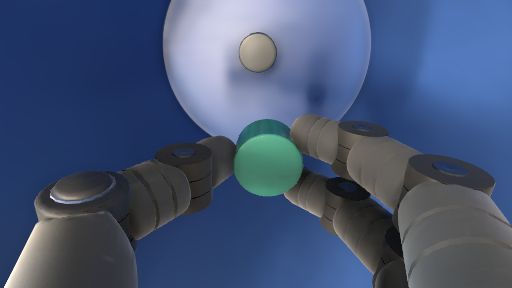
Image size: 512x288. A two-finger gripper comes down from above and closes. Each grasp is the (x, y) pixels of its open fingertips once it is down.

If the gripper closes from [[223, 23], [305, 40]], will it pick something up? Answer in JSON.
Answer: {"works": false, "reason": "slips"}

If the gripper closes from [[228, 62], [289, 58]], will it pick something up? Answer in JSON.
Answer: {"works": true}

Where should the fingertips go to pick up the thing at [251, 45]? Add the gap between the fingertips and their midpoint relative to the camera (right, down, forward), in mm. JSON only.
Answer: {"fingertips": [[229, 43], [286, 59]], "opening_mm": 57, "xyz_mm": [2, -88, 273]}

